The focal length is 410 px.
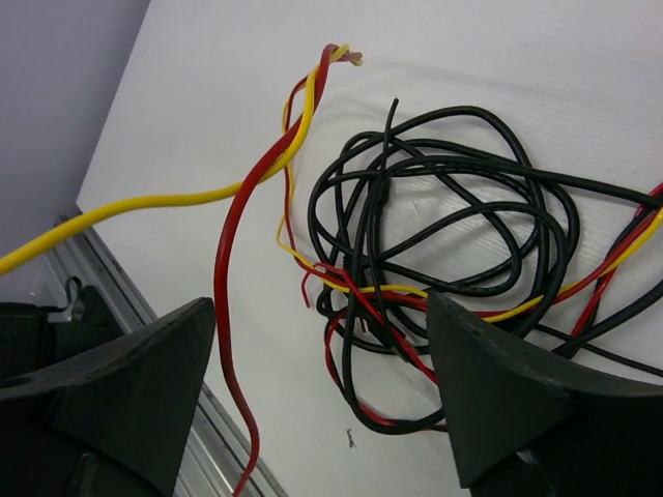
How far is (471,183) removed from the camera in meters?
0.243

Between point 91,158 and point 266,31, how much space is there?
413mm

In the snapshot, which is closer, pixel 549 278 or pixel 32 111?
pixel 549 278

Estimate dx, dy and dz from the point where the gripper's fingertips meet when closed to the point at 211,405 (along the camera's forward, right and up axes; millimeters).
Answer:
(-35, -29, -24)

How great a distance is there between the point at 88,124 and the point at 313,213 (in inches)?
20.46

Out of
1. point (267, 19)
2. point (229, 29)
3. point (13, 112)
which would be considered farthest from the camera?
point (13, 112)

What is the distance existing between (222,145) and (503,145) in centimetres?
27.4

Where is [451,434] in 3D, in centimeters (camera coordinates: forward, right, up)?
(8.8, 2.5, -4.0)

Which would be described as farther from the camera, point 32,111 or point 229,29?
point 32,111

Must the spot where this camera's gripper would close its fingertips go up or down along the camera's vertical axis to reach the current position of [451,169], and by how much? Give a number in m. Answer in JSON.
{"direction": "up", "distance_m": 0.068}

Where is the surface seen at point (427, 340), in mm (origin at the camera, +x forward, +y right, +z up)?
(110, 25, -24)

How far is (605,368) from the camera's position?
0.628 ft

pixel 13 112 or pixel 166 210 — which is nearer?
pixel 166 210

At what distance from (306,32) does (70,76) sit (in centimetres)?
41.6

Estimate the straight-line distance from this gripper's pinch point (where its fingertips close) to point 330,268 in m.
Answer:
0.110

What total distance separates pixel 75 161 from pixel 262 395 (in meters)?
0.525

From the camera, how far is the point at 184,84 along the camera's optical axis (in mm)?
470

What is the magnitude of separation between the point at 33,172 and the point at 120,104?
17.3 cm

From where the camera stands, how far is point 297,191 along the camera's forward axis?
1.093 ft

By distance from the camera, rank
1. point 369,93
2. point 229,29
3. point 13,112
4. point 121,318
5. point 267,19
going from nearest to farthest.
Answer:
point 369,93
point 267,19
point 229,29
point 121,318
point 13,112

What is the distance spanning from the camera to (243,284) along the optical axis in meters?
0.356

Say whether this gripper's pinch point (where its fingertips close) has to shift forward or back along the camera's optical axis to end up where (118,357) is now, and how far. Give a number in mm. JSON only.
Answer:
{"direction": "back", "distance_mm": 69}

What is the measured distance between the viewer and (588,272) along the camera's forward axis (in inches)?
7.90

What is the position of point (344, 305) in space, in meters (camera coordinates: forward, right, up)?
(0.287, 0.008, -0.038)

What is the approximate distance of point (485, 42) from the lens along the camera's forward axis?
253 mm

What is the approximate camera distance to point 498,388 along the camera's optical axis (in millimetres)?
66

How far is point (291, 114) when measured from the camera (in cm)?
35.0
